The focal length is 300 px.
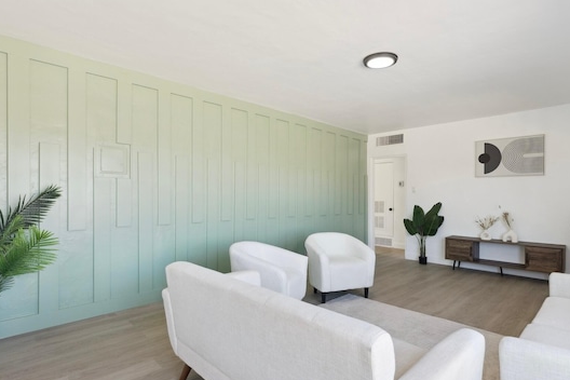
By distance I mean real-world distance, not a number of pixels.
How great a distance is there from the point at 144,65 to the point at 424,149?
4965mm

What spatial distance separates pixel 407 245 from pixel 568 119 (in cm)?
326

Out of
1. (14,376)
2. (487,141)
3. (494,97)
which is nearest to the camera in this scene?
(14,376)

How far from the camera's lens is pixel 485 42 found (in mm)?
2556

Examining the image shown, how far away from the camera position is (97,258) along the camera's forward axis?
3.14 m

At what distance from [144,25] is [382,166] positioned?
247 inches

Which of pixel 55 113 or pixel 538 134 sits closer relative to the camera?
pixel 55 113

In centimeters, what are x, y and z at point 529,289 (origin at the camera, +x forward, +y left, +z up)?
(394, -343, -140)

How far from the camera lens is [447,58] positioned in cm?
288

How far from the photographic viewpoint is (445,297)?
3.68 meters

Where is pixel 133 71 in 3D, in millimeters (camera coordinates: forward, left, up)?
(3383, 1670, 1308)

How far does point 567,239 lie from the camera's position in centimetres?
417

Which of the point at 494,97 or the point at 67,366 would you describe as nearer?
the point at 67,366

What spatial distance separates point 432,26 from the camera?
235 centimetres

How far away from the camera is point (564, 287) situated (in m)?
2.23

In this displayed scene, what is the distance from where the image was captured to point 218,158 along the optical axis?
408cm

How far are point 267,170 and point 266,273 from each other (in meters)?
2.07

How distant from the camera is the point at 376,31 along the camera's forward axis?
8.07 feet

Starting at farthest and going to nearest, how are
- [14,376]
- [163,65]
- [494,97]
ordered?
[494,97]
[163,65]
[14,376]

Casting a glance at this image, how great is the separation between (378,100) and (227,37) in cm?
244

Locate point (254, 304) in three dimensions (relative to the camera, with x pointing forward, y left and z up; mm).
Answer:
(1315, 133, -512)

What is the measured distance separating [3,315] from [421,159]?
6.26 m

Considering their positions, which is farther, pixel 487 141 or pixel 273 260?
pixel 487 141
